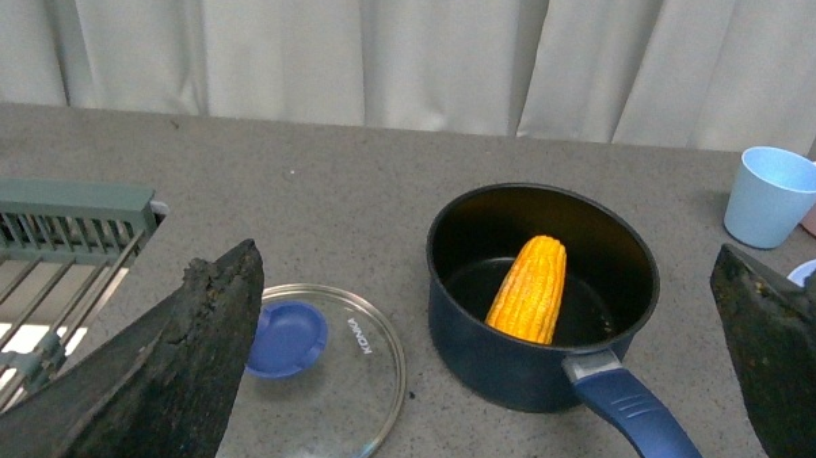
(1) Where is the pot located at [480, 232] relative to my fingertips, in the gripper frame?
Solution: 0.032 metres to the right, 0.229 metres down, 0.306 metres forward.
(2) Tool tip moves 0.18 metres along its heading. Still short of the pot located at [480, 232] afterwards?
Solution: Yes.
